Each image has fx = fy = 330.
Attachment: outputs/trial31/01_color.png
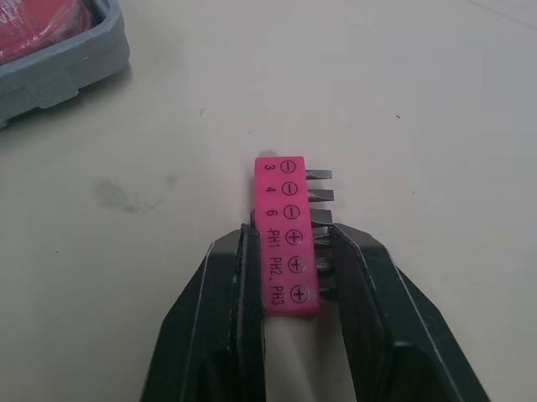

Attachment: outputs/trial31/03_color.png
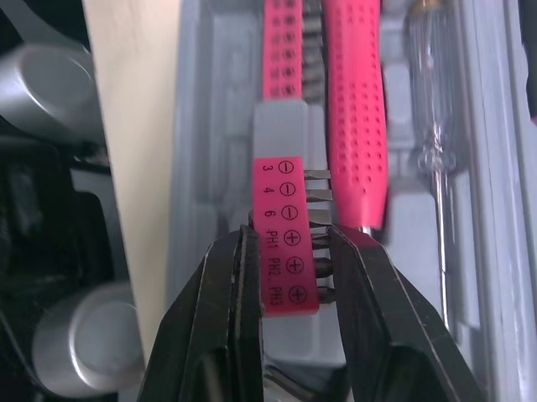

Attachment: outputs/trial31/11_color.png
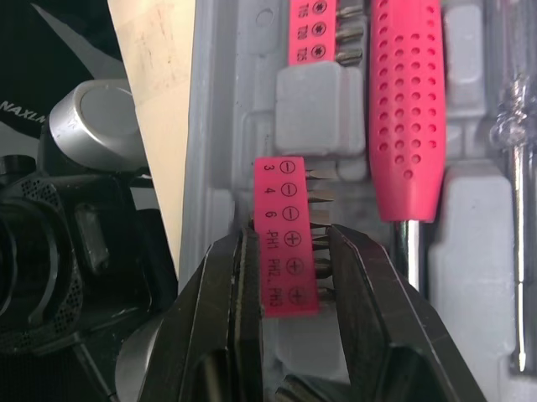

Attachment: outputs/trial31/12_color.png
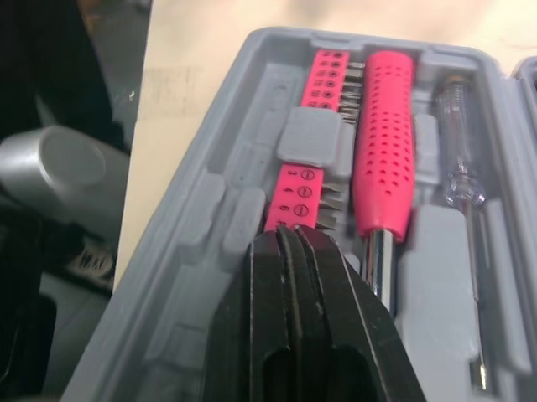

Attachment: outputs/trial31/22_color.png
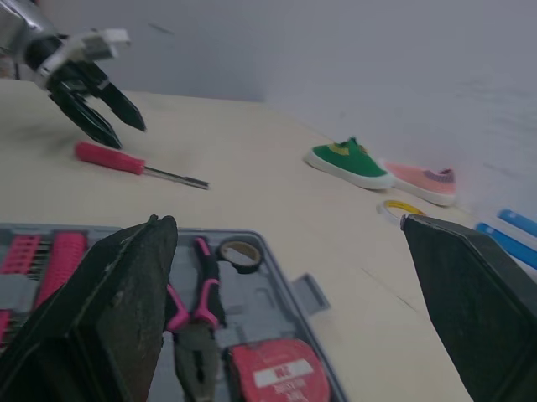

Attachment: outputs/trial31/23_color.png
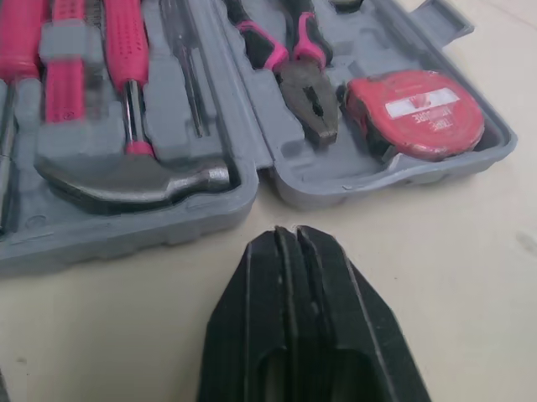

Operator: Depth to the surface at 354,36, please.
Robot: ~0.224 metres
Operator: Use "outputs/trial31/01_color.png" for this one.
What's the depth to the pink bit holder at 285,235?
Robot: ~0.093 metres
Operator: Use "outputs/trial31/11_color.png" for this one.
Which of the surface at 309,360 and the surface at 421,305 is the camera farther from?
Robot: the surface at 309,360
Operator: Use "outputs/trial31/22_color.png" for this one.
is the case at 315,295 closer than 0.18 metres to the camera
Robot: no
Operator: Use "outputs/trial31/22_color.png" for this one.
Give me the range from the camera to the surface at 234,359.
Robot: ~0.217 metres
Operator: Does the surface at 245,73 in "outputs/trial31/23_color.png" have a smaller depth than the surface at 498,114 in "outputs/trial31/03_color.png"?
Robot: no
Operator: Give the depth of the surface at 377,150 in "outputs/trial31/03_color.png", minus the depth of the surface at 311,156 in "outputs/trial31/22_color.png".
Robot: -0.539 metres
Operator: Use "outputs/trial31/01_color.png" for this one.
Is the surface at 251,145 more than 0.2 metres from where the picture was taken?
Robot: no
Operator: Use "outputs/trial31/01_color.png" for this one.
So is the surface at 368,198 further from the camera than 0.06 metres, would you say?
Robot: yes
